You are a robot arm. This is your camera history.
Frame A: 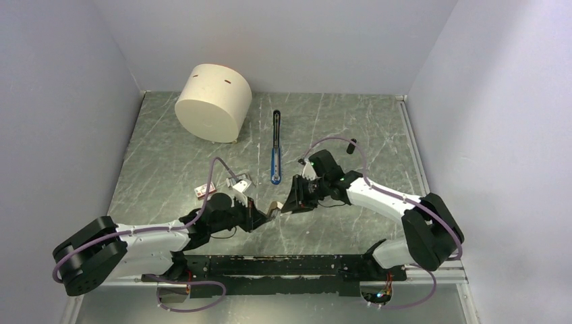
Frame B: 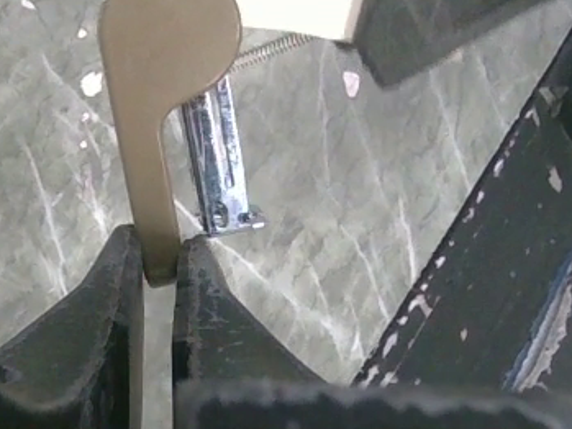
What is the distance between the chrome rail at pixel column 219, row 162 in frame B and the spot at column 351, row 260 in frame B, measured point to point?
124 mm
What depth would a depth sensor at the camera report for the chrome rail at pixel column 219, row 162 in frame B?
143 mm
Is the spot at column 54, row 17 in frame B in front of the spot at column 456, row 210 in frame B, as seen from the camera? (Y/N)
Y
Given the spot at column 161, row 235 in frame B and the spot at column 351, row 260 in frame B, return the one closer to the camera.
The spot at column 161, row 235 in frame B
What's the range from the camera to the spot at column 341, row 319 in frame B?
252 mm
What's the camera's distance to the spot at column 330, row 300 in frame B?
249 mm
